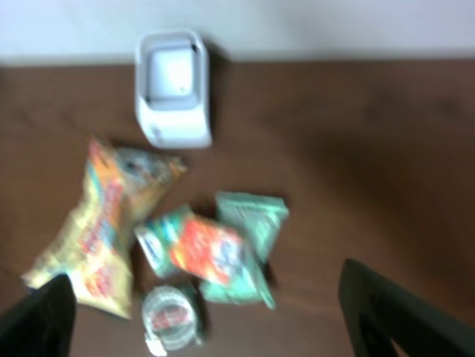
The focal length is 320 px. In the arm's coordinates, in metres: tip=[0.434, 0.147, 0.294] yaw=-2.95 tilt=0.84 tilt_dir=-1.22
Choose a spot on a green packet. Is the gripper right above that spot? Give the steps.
Green packet: at (254, 213)
Where the gripper would land: (243, 309)
Error right in the picture ≈ 0.020 m
Error up in the picture ≈ 0.101 m
Picture right, in the arm's axes = (cos(yaw), sin(yaw)) = (cos(-2.95), sin(-2.95)) = (-0.982, -0.190)
Picture up, in the arm's axes = (-sin(yaw), cos(yaw)) = (0.190, -0.982)
Move = error right × picture right + error up × picture up = 0.020 × (-0.982, -0.190) + 0.101 × (0.190, -0.982) = (0.000, -0.103) m
New position = tip + move = (0.434, 0.147) + (0.000, -0.103) = (0.434, 0.044) m
Length of the move = √(0.000² + (-0.103)²) = 0.103 m
Lined up (within 0.02 m)? 0.103 ≥ 0.02, so no
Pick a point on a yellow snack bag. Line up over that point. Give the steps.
Yellow snack bag: at (132, 175)
Where the gripper would land: (243, 309)
Error right in the picture ≈ -0.118 m
Error up in the picture ≈ 0.143 m
Picture right, in the arm's axes = (cos(yaw), sin(yaw)) = (cos(-2.95), sin(-2.95)) = (-0.982, -0.190)
Picture up, in the arm's axes = (-sin(yaw), cos(yaw)) = (0.190, -0.982)
Move = error right × picture right + error up × picture up = -0.118 × (-0.982, -0.190) + 0.143 × (0.190, -0.982) = (0.143, -0.118) m
New position = tip + move = (0.434, 0.147) + (0.143, -0.118) = (0.577, 0.029) m
Length of the move = √(0.143² + (-0.118)²) = 0.185 m
Already lined up (within 0.02 m)? 0.185 ≥ 0.02, so no
